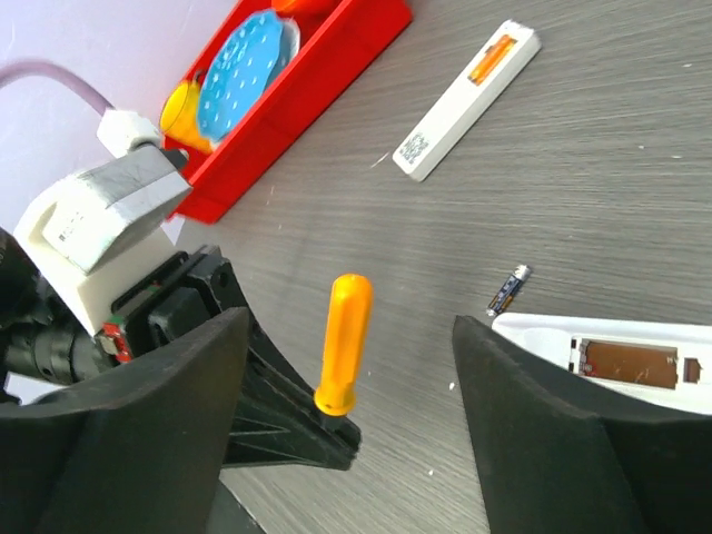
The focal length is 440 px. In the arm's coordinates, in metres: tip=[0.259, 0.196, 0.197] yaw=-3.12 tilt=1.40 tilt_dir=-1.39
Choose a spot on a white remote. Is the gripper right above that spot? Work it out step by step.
White remote: pixel (623, 356)
Spot straight below the gripper: (548, 394)
Gap right in the image ≈ 0.049 m
Gap up in the image ≈ 0.012 m
Image right, in the arm's axes = (cos(yaw), sin(yaw)) = (cos(-3.12), sin(-3.12)) = (-1.000, -0.022)
Image up, in the arm's axes = (-sin(yaw), cos(yaw)) = (0.022, -1.000)
Move = gap right × image right + gap up × image up = 0.049 × (-1.000, -0.022) + 0.012 × (0.022, -1.000) = (-0.049, -0.013) m
Target = tip + move = (0.259, 0.196) + (-0.049, -0.013) = (0.210, 0.183) m
Distance to move = √((-0.049)² + (-0.013)²) = 0.051 m
Lined up (within 0.02 m)? 0.051 ≥ 0.02, so no
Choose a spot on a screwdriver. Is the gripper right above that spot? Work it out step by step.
Screwdriver: pixel (343, 344)
Spot straight below the gripper: (548, 394)
Gap right in the image ≈ -0.023 m
Gap up in the image ≈ 0.000 m
Image right, in the arm's axes = (cos(yaw), sin(yaw)) = (cos(-3.12), sin(-3.12)) = (-1.000, -0.022)
Image up, in the arm's axes = (-sin(yaw), cos(yaw)) = (0.022, -1.000)
Move = gap right × image right + gap up × image up = -0.023 × (-1.000, -0.022) + 0.000 × (0.022, -1.000) = (0.023, 0.001) m
Target = tip + move = (0.259, 0.196) + (0.023, 0.001) = (0.282, 0.197) m
Distance to move = √(0.023² + 0.001²) = 0.023 m
Lined up (within 0.02 m)? 0.023 ≥ 0.02, so no
